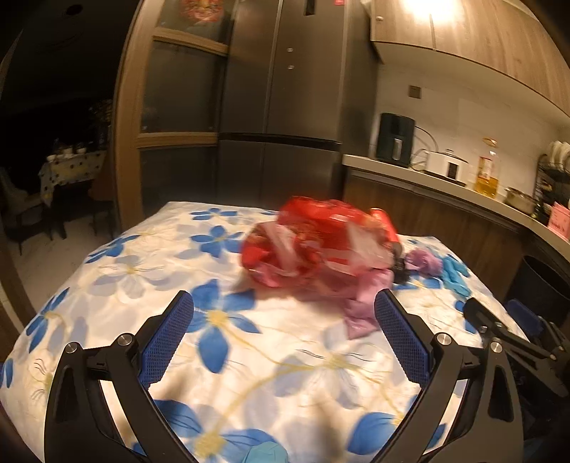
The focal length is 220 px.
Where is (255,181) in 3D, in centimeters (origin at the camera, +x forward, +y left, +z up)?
(108.8, 14.0, 26.1)

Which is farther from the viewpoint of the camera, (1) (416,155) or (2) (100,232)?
(2) (100,232)

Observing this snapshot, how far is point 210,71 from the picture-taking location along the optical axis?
1012mm

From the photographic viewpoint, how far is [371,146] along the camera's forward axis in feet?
4.353

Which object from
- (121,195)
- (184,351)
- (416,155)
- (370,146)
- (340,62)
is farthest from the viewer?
(370,146)

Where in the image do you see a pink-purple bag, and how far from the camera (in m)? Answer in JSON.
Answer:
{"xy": [360, 303], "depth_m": 0.207}

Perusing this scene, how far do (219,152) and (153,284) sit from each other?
1.121 metres

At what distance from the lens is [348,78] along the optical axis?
742 millimetres

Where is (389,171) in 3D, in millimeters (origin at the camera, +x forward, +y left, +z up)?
(837, -452, 264)

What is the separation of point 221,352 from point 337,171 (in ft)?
2.911

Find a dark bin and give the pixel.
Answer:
[541, 281]

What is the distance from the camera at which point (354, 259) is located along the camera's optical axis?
0.205m

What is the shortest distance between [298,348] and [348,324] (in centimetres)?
6.2

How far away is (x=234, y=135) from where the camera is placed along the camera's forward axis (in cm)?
109.5

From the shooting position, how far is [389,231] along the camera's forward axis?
330 millimetres

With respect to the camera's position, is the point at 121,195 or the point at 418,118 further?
the point at 418,118

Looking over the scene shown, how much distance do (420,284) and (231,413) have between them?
1.015 feet

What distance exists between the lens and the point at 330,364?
16.5 cm

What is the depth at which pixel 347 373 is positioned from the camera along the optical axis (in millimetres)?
158

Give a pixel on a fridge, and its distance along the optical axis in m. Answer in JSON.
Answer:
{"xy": [285, 107], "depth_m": 0.877}

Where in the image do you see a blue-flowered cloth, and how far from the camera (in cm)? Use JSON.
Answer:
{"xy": [213, 342], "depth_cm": 16.7}
